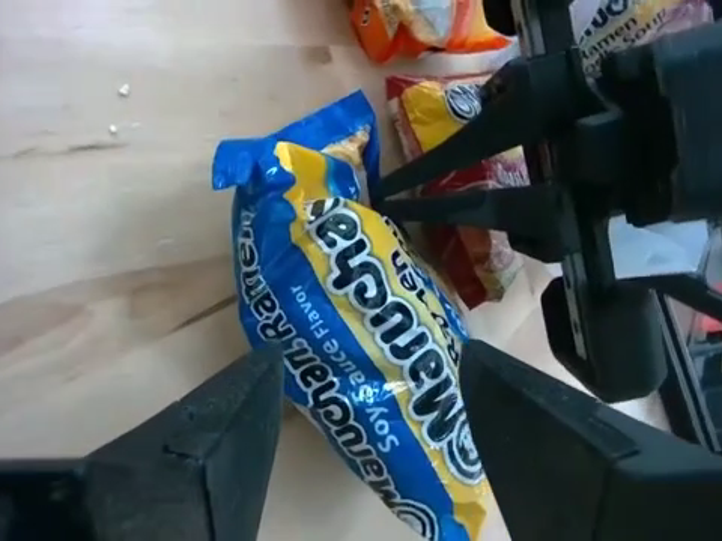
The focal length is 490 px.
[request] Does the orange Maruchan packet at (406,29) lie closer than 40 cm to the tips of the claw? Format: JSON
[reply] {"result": true}
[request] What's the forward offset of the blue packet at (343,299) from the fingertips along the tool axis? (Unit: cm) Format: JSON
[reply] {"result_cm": 2}
